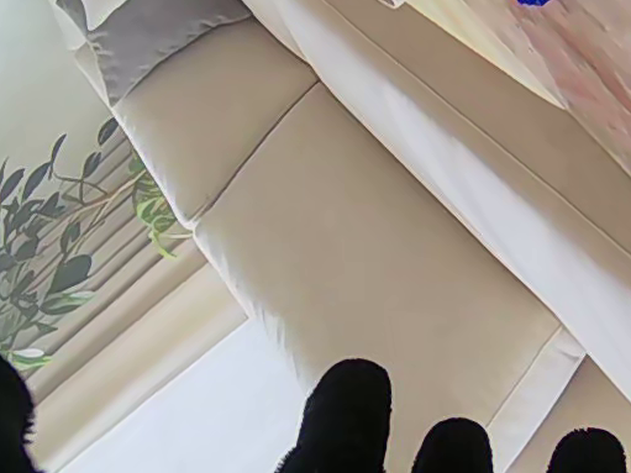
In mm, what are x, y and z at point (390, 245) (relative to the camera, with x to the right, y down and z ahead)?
(72, 8, 622)

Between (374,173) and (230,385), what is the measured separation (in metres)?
0.24

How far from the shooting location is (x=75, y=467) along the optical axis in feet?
2.20

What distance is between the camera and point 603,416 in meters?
0.50

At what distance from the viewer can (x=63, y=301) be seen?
0.74 m

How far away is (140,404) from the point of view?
66.0cm

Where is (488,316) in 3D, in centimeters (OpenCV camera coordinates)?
(15.1, 6.9, 56.7)

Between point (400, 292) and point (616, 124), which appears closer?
point (616, 124)

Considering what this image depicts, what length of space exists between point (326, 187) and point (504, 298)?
207 millimetres

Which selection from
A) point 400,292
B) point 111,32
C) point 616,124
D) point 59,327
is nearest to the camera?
point 616,124

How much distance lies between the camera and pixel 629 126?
46.5 cm

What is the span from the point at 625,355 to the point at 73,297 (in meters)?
0.55

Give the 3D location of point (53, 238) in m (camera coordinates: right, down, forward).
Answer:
(-0.281, 0.005, 0.775)

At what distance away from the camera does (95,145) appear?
80.1cm

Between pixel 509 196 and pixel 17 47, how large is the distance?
667mm

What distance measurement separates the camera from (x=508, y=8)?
0.53 meters

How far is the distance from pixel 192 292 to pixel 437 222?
0.25m

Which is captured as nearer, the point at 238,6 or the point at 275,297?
the point at 275,297

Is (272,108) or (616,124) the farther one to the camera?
(272,108)

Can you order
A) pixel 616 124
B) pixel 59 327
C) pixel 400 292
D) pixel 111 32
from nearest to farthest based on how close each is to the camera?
pixel 616 124
pixel 400 292
pixel 59 327
pixel 111 32

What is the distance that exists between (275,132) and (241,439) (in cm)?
30.9

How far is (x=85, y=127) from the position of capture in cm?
81.8

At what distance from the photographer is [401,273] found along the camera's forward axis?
0.61m
